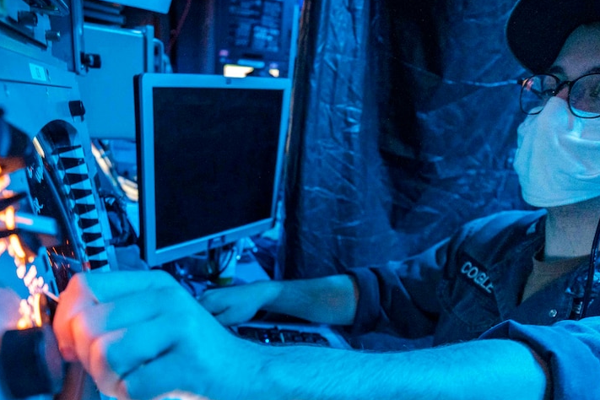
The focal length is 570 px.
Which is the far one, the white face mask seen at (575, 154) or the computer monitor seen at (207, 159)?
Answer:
The computer monitor.
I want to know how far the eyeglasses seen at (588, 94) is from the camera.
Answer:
0.687 m.
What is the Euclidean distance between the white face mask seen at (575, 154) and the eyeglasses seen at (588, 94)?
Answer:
0.072 m.
